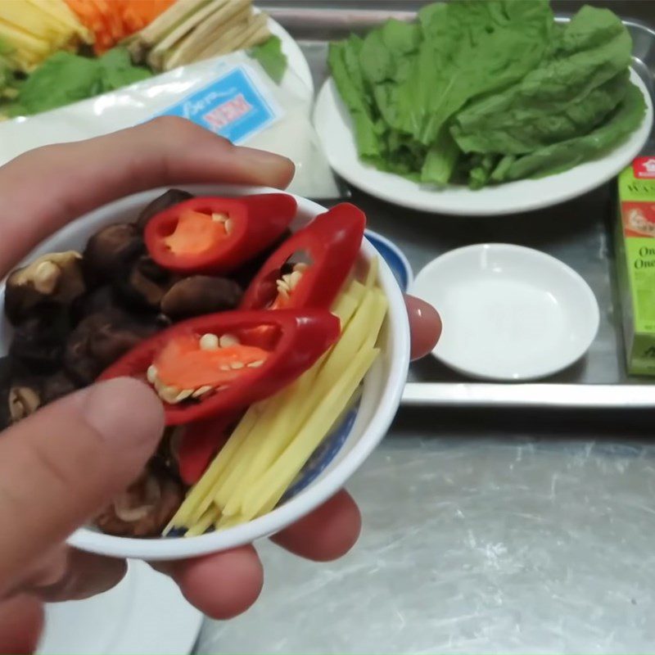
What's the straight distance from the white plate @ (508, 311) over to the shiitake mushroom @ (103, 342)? 9.6 inches
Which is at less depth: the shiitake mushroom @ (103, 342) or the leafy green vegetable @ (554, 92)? The shiitake mushroom
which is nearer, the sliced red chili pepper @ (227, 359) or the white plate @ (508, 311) The sliced red chili pepper
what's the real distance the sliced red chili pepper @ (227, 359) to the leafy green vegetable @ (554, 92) 10.7 inches
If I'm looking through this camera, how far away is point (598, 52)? 21.7 inches
